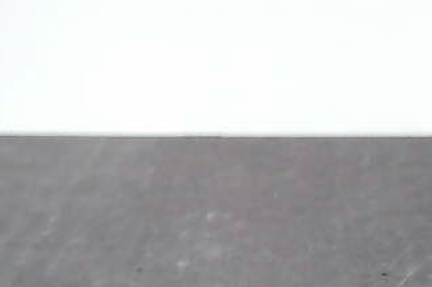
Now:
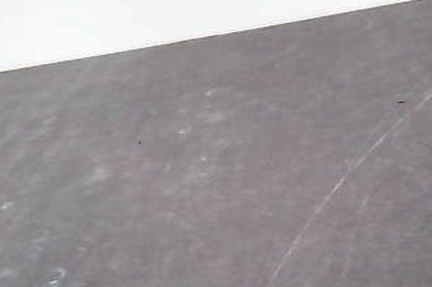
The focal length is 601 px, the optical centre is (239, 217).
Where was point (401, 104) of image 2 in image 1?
[385, 278]
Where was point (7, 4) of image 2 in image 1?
[24, 76]
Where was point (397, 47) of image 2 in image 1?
[388, 198]
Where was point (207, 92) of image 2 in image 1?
[208, 215]
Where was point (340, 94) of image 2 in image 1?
[330, 249]
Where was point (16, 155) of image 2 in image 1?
[19, 260]
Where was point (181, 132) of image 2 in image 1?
[179, 265]
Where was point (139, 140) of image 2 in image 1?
[139, 267]
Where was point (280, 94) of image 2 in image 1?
[275, 235]
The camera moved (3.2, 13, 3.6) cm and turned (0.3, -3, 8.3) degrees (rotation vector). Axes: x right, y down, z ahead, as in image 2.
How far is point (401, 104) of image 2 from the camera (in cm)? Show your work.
Match in image 1: (385, 278)
Lens distortion: small
Corrected for the turn = (385, 278) rotated by (-0.3, 3, -8.3) degrees = (426, 258)
Parallax in y = 258 − 104 = 154 px
Pixels from centre = 258 − 217 = 41 px
Depth = (focal length × move down − pixels from centre × move ahead) ÷ parallax = (601 × 13 − 41 × 3.6) ÷ 154 = (7813 − 147.6) ÷ 154 = 7665.4 ÷ 154 = 49.8 cm
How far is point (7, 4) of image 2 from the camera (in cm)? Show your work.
Match in image 1: (24, 76)
Lens distortion: small
Corrected for the turn = (24, 76) rotated by (-0.3, 3, -8.3) degrees = (42, 111)
Parallax in y = 111 − 4 = 107 px
Pixels from centre = 111 − 217 = -106 px
Depth = (focal length × move down − pixels from centre × move ahead) ÷ parallax = (601 × 13 − (-106) × 3.6) ÷ 107 = (7813 − (-381.6)) ÷ 107 = 8194.6 ÷ 107 = 76.6 cm
